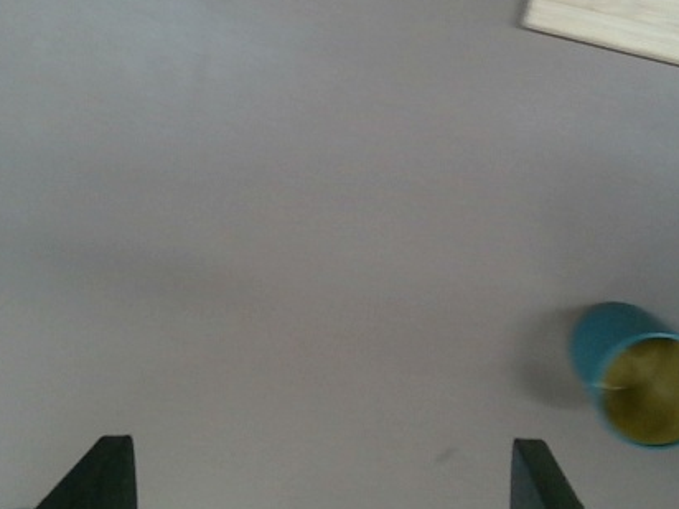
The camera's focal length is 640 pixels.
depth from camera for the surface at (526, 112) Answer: 50.0 cm
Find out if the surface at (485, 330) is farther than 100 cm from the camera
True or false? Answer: False
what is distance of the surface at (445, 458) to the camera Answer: 55.7 cm
